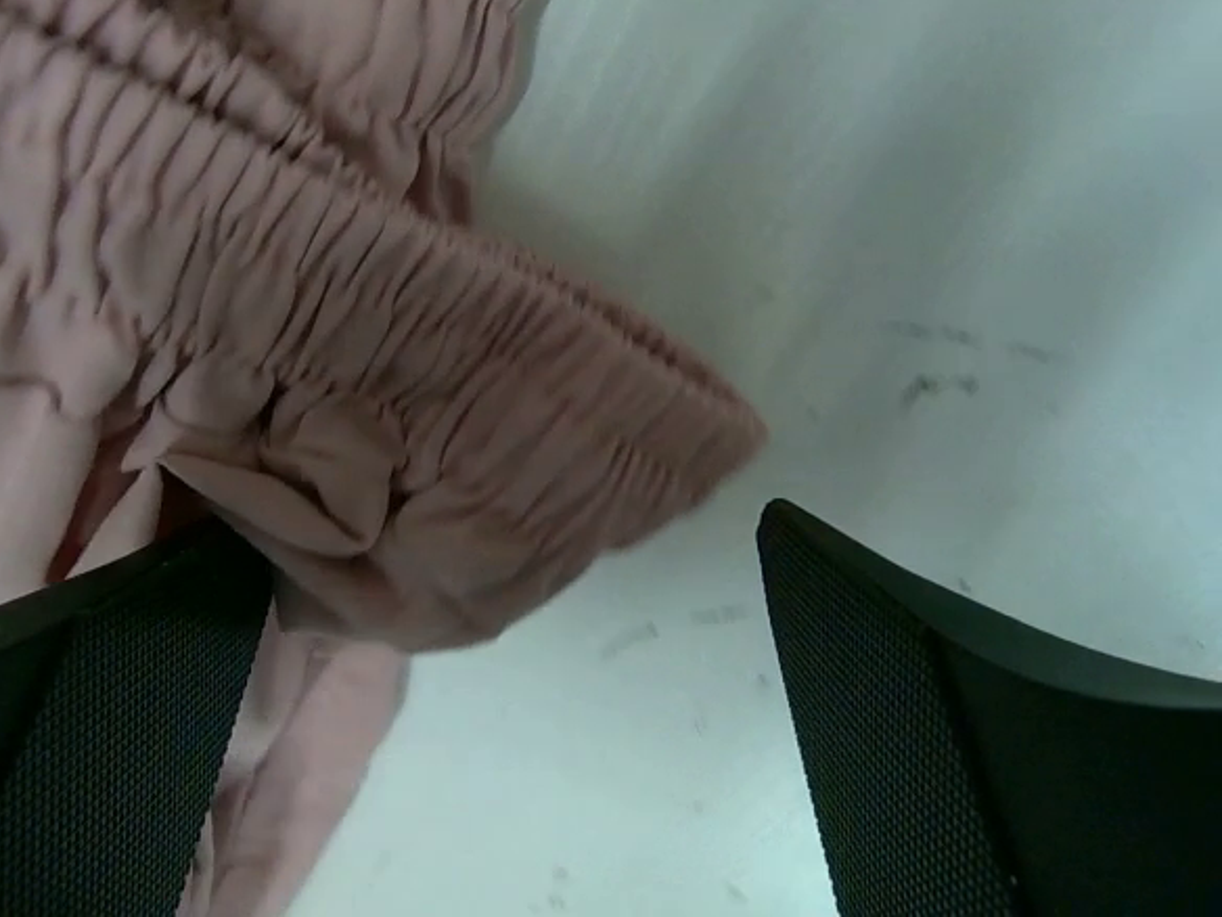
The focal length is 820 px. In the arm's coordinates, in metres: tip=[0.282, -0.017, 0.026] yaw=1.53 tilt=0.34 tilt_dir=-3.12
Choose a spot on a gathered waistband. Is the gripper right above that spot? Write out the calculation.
Gathered waistband: pixel (406, 310)
Where the gripper would land: (518, 518)
Error right in the image: about -0.015 m
Error up in the image: about 0.045 m
Image right, in the arm's axes = (cos(yaw), sin(yaw)) = (cos(1.53), sin(1.53)) = (0.041, 0.999)
Image up, in the arm's axes = (-sin(yaw), cos(yaw)) = (-0.999, 0.041)
Move = error right * image right + error up * image up = -0.015 * (0.041, 0.999) + 0.045 * (-0.999, 0.041) = (-0.046, -0.013) m
New position = tip + move = (0.282, -0.017) + (-0.046, -0.013) = (0.236, -0.030) m
Length of the move = sqrt((-0.046)^2 + (-0.013)^2) = 0.048 m
Lined up (within 0.02 m)? 0.048 >= 0.02, so no
